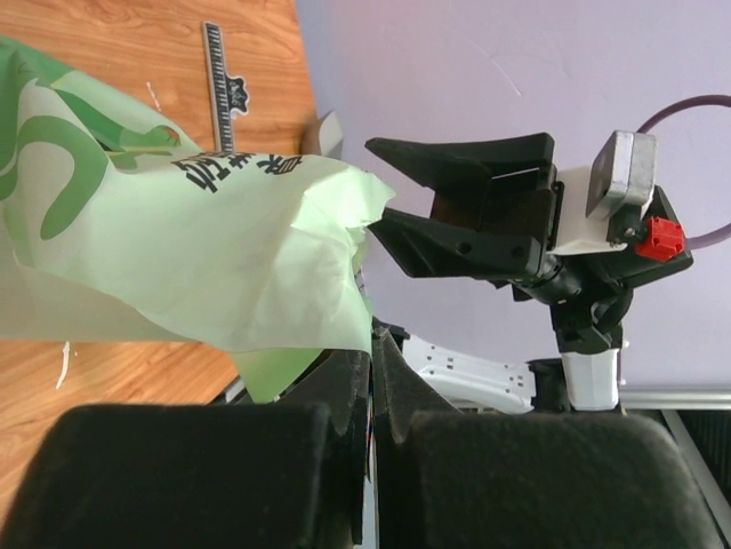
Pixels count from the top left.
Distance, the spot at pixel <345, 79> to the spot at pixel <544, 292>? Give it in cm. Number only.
56.8
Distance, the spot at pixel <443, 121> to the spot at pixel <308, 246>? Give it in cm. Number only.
65.6
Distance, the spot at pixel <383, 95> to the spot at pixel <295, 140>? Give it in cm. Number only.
19.0
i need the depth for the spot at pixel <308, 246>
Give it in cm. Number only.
15.6
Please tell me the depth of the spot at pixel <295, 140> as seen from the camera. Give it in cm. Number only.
67.1
